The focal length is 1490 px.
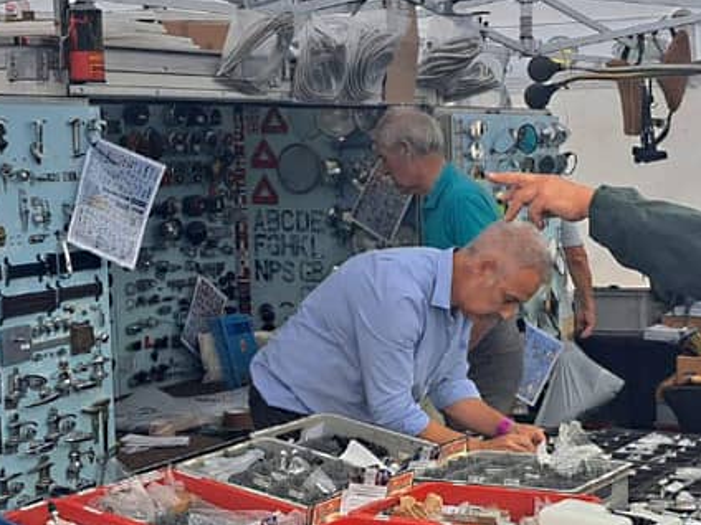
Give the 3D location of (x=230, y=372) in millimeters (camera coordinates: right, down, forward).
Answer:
(-613, 562, 7607)

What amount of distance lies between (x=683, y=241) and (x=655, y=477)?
147 cm

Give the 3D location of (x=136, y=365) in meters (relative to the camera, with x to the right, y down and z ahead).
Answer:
(-1.07, 0.51, 7.38)

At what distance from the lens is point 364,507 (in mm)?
3528

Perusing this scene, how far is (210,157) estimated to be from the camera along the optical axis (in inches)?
302

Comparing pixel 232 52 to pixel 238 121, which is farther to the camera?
pixel 238 121

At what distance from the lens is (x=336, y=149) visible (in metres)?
7.59

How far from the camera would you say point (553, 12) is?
431 inches

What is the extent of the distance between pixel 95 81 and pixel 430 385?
5.46ft

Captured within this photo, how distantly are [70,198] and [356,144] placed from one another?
2572mm

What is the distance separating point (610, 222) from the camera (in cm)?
302

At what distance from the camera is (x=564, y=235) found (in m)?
8.04

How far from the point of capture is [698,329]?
777 centimetres

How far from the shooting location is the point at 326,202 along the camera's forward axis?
25.1 ft

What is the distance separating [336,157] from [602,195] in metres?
4.59

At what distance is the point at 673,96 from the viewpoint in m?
9.91

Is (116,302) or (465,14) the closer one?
(116,302)

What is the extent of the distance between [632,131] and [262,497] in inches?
288

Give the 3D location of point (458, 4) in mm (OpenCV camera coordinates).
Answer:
(621, -1486, 8719)

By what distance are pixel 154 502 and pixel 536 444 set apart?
140 centimetres

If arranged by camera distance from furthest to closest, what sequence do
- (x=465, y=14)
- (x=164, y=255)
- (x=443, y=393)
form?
(x=465, y=14) > (x=164, y=255) > (x=443, y=393)

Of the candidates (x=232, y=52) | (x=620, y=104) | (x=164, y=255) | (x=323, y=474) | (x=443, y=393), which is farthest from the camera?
(x=620, y=104)

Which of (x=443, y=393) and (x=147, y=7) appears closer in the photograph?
(x=443, y=393)
